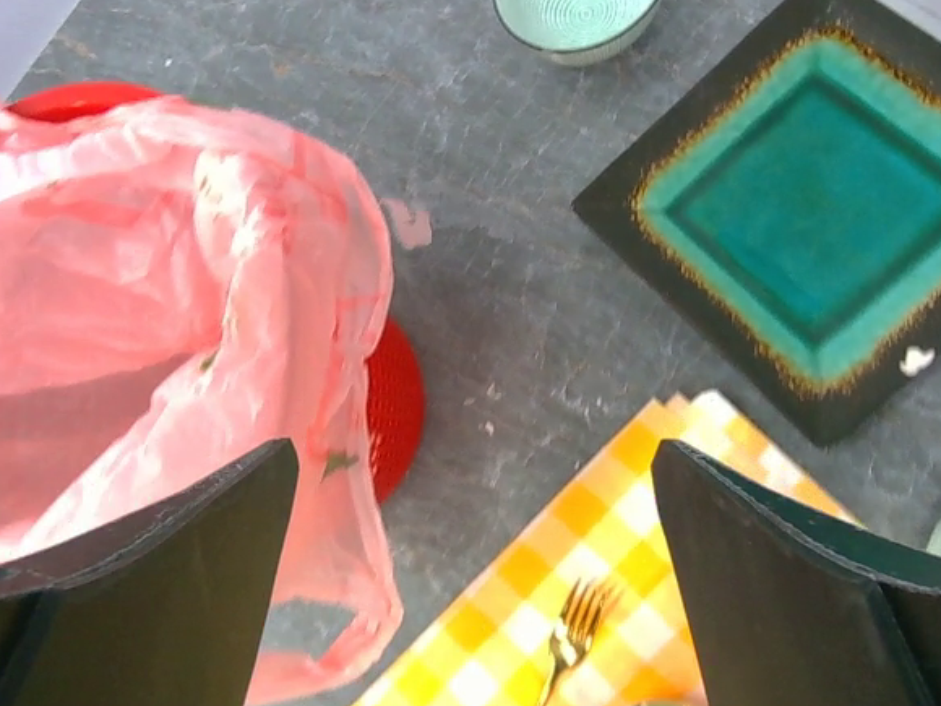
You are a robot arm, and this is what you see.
Which side should I shove the pink bag seen at (180, 260) from, right or left, so it slides out of the frame across the more distant side edge?
=> left
If only the right half of the picture were blacked out, would the pink bag seen at (180, 260) be mostly blacked out too?
=> no
